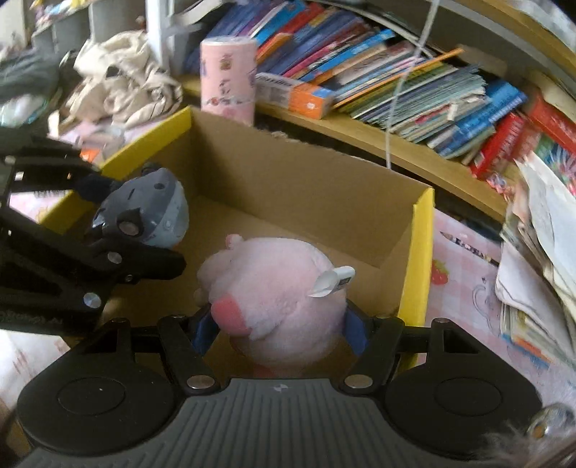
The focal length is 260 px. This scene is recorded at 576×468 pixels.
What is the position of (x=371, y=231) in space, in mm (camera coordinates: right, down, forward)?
(89, -8, 246)

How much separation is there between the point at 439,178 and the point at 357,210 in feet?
0.738

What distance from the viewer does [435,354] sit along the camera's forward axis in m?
0.061

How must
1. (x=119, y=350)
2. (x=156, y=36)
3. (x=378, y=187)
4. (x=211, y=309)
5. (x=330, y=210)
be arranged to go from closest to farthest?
(x=119, y=350) < (x=211, y=309) < (x=378, y=187) < (x=330, y=210) < (x=156, y=36)

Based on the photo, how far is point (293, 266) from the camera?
0.114m

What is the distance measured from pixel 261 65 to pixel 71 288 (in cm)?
50.5

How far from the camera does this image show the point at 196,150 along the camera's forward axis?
0.274 m

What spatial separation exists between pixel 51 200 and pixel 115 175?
0.245 m

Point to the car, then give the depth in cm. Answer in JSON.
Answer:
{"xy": [144, 212], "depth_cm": 11.5}

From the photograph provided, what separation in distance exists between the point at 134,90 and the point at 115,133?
0.150 meters

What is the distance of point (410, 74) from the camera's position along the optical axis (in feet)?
1.064

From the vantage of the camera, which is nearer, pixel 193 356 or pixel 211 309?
pixel 193 356

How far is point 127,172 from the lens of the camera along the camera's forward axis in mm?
198

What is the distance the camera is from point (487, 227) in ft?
1.176

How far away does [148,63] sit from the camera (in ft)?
1.371

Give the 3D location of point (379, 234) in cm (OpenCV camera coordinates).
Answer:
(9.6, -0.5, 24.3)

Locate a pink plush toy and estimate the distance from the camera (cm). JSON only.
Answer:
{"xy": [274, 288], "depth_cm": 10.7}

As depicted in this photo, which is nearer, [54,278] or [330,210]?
[54,278]

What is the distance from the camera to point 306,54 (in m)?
0.386
